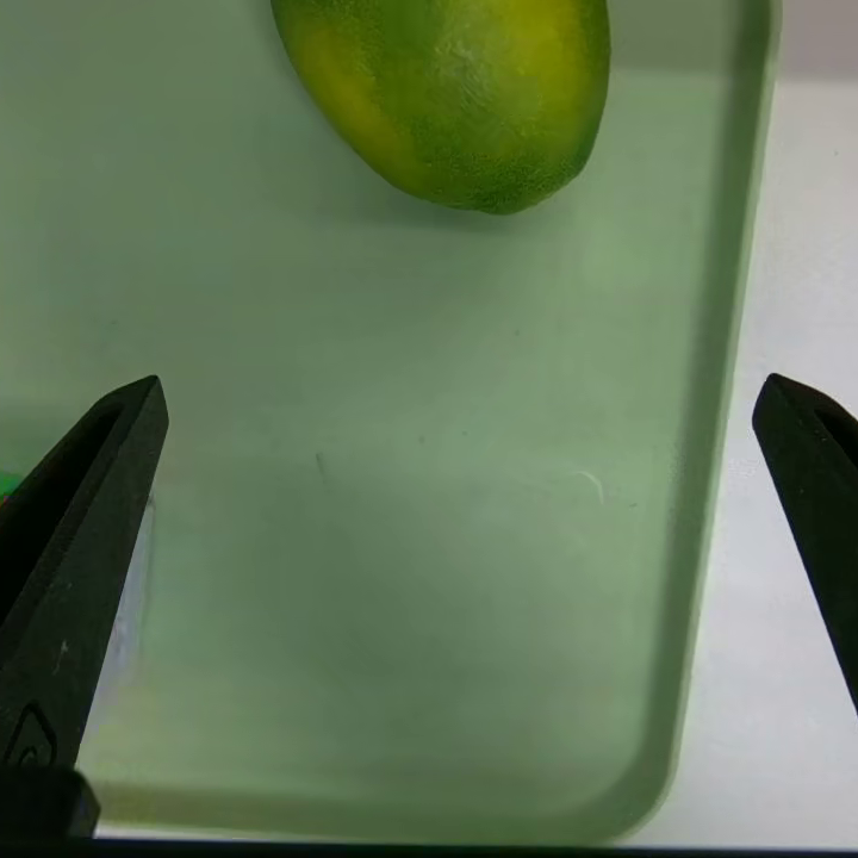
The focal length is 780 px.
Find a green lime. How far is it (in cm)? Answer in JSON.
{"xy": [455, 94], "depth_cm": 14.6}
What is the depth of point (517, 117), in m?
0.15
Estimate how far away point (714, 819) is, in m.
0.24
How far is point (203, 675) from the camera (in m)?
0.24
